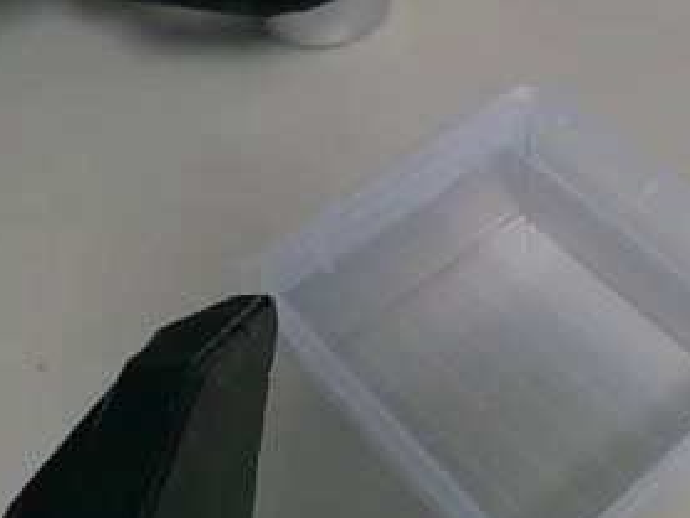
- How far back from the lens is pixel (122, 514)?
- 8.5 cm
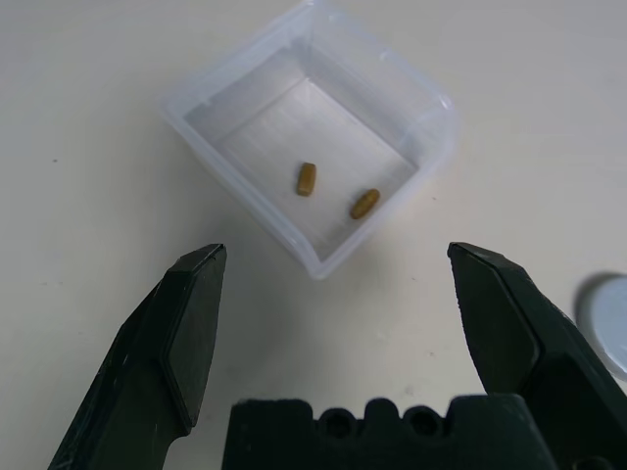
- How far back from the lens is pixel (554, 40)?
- 25.3 cm
